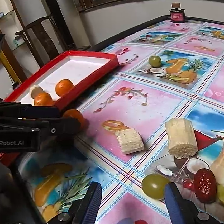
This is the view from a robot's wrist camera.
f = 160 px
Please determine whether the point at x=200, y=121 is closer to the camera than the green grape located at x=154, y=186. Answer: Nope.
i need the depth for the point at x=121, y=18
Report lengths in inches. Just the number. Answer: 63.7
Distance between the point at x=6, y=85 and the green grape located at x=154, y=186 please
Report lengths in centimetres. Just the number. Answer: 220.9
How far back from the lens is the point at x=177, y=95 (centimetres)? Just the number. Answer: 23.0
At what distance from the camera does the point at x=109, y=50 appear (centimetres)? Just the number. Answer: 46.4
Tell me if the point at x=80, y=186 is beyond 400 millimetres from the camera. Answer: Nope.
